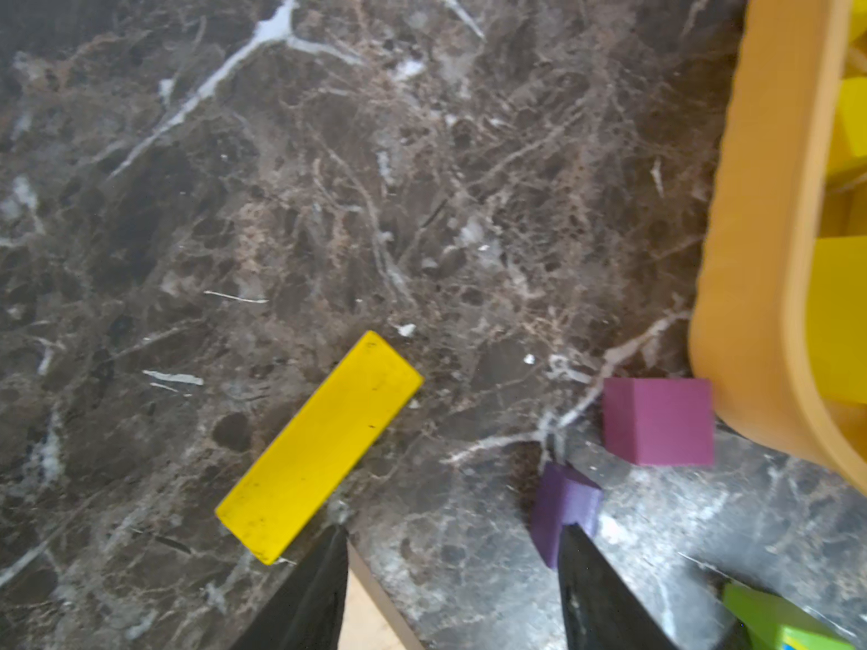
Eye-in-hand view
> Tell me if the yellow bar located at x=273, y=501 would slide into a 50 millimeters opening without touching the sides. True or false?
True
